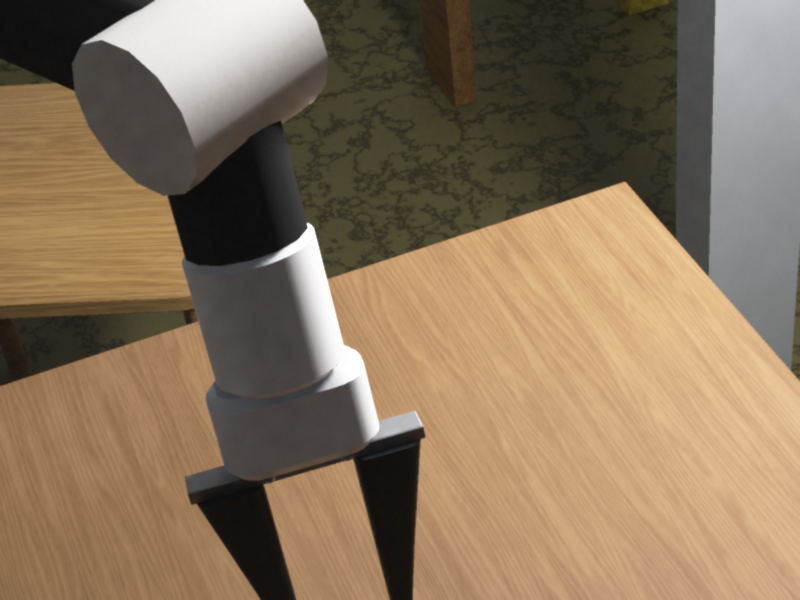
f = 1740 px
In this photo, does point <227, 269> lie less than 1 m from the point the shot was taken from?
Yes
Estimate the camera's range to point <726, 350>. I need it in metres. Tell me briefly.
Point <726, 350> sits about 1.08 m away.
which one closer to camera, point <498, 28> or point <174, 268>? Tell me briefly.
Point <174, 268> is closest.
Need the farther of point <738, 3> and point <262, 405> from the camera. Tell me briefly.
Point <738, 3>, by depth.
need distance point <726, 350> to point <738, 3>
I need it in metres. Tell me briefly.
They're about 0.80 m apart.
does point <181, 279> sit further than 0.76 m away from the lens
Yes
